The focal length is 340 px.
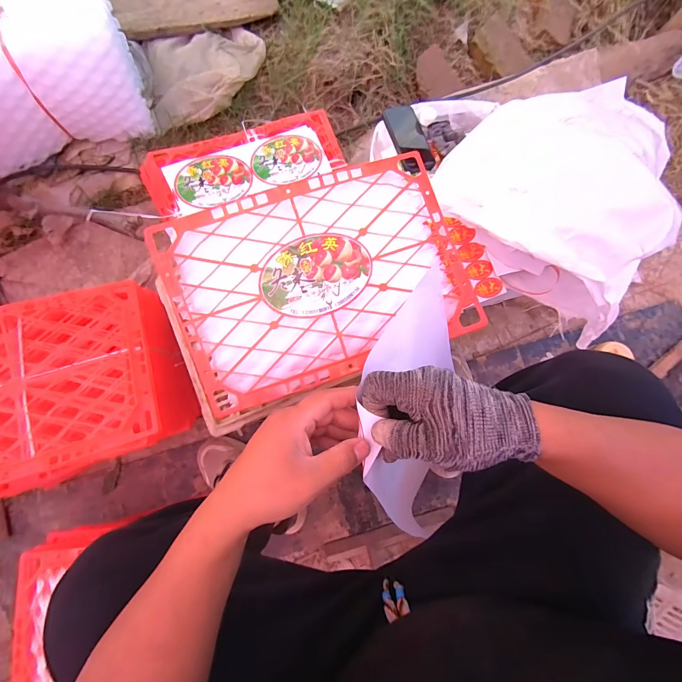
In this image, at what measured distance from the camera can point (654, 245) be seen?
0.50 metres

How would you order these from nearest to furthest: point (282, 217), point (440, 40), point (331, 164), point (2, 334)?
1. point (282, 217)
2. point (2, 334)
3. point (331, 164)
4. point (440, 40)

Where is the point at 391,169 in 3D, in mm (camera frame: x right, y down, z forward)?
(76, -257, 509)

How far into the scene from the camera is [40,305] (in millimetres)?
593

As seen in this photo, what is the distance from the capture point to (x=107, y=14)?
0.67 m

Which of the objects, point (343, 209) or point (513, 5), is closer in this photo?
point (343, 209)

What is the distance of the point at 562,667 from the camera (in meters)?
0.25

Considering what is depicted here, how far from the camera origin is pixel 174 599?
242 millimetres

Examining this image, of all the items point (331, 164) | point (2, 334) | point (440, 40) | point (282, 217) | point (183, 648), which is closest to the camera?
point (183, 648)

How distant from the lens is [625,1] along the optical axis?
1002mm

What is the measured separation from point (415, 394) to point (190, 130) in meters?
0.93

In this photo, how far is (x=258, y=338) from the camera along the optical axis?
483 mm

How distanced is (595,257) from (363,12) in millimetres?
872

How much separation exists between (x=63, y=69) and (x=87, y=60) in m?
0.05

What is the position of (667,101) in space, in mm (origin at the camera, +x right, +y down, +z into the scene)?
(1016, -743, 1051)

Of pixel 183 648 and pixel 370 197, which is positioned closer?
pixel 183 648

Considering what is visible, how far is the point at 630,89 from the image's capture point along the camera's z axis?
3.488 feet

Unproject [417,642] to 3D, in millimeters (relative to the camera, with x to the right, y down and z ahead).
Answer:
(69, 273, 306)

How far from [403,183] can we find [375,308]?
0.633ft

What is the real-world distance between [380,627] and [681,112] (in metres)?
1.57

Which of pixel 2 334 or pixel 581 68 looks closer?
pixel 2 334

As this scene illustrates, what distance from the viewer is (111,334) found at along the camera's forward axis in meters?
0.59

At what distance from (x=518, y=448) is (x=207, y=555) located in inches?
9.50
